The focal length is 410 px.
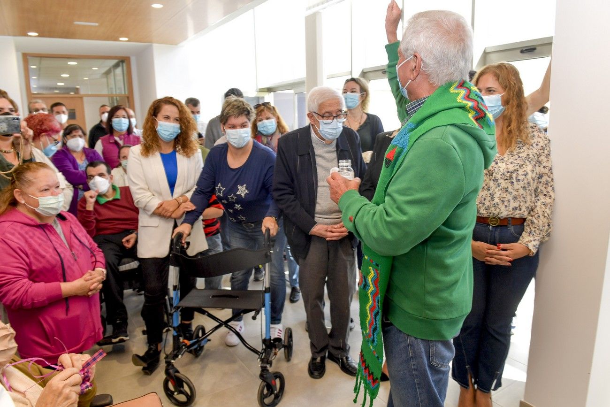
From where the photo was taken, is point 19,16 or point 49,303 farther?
point 19,16

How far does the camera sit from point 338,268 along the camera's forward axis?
2.47 meters

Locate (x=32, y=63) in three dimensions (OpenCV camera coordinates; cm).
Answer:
(-597, -306, 908)

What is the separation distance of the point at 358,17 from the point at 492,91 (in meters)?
4.02

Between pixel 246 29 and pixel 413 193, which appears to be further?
pixel 246 29

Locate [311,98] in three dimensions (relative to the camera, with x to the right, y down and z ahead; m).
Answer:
(0.04, -0.61, 2.41)

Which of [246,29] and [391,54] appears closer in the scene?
[391,54]

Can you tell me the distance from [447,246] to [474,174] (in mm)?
228

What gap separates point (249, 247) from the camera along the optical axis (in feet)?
9.43

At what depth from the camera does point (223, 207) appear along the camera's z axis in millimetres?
2861

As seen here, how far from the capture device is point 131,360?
9.23ft

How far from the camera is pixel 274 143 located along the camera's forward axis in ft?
13.6

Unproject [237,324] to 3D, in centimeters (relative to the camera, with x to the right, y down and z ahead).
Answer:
(-51, 91, 310)

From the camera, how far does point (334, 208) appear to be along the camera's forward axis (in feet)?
7.89

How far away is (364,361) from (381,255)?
0.43m

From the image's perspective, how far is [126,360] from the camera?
2846 millimetres

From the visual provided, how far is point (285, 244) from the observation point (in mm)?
3320

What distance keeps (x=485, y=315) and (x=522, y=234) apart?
1.44 feet

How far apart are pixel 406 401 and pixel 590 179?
3.95 ft

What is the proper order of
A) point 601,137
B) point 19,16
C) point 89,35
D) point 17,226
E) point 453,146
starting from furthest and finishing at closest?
point 89,35, point 19,16, point 17,226, point 601,137, point 453,146

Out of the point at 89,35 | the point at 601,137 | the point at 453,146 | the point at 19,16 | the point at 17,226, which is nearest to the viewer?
the point at 453,146

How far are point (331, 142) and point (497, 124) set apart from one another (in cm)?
89

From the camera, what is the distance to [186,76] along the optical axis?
8.67 metres
